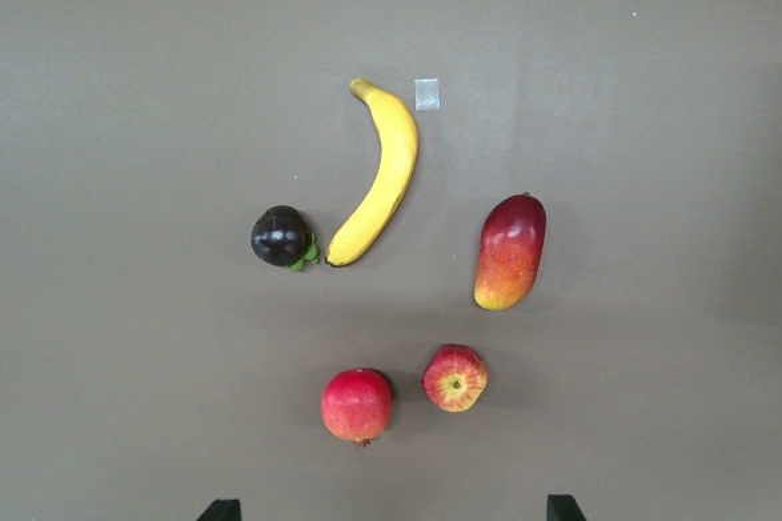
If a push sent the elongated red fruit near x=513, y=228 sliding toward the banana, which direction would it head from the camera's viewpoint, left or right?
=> Left.
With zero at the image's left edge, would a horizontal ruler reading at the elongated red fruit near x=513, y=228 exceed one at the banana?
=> Yes.
